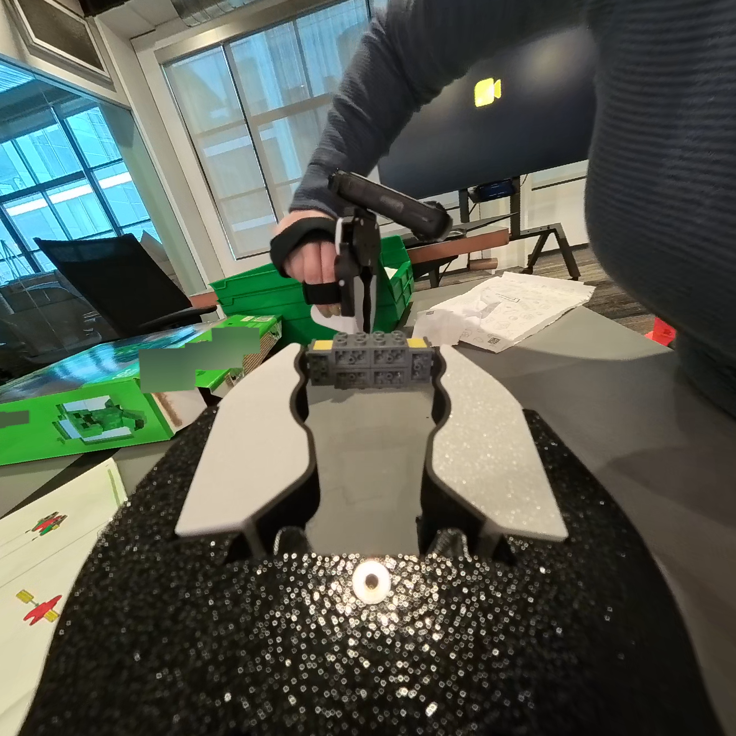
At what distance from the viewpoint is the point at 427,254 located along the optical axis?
650 millimetres

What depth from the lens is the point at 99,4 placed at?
2.722 meters

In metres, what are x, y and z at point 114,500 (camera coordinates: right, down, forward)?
(-0.208, 0.109, 0.253)

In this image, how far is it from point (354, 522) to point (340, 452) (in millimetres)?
69

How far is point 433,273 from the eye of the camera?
99.67 inches

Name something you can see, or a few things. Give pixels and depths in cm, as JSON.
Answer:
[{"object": "green cardboard lego box", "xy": [91, 414], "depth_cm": 31.4}, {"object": "grey worktop", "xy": [557, 382], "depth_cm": 27.7}]

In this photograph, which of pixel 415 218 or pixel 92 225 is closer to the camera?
pixel 415 218

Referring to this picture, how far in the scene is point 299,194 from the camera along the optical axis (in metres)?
0.358

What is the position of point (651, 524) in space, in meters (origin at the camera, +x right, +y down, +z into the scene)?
(0.141, 0.078, 0.154)

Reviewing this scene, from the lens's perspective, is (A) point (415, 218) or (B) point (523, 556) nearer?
(B) point (523, 556)

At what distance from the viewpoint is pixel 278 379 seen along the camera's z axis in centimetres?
10.3

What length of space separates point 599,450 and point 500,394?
15.5cm

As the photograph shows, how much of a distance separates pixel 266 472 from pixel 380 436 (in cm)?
19.4

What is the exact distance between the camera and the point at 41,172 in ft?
11.777

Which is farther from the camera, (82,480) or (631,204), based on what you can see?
(82,480)

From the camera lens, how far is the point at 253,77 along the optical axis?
327.7 cm

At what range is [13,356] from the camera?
2549 millimetres

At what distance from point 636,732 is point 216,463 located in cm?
8.0
